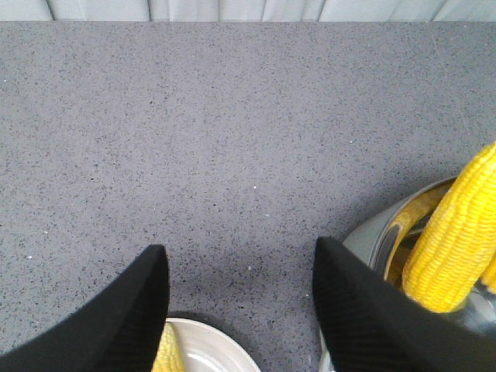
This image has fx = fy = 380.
The gap between the jaw tips and the white plate is about twenty-eight centimetres.
